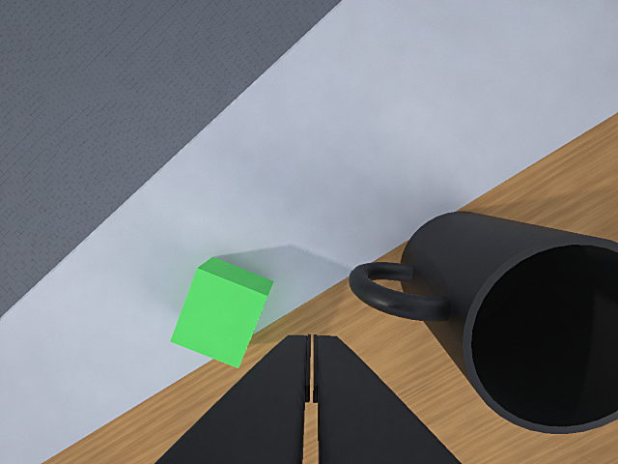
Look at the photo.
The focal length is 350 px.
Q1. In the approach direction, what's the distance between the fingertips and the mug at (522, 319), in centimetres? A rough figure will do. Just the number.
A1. 7

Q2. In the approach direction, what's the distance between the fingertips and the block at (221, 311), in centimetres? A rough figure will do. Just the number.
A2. 6

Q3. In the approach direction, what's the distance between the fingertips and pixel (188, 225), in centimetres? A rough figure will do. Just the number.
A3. 9

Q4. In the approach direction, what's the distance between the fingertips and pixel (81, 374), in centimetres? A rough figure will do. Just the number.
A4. 9

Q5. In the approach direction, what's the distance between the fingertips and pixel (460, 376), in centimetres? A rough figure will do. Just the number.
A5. 9

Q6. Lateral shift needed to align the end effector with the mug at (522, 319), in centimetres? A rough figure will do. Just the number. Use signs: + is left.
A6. -12

